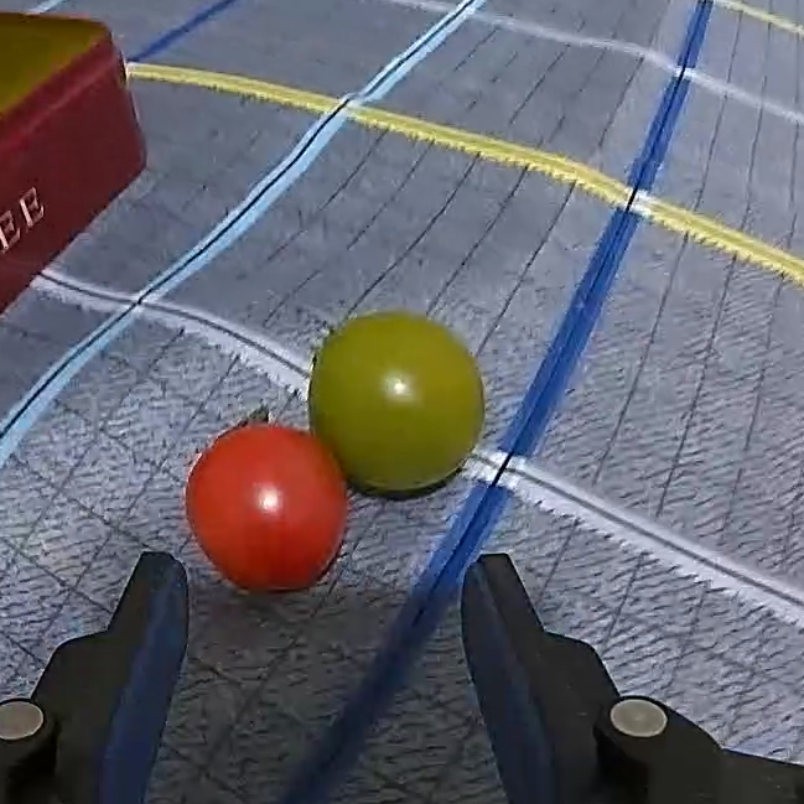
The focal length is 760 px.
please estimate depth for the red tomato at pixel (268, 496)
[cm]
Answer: 13.4
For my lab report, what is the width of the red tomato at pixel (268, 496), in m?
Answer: 0.029
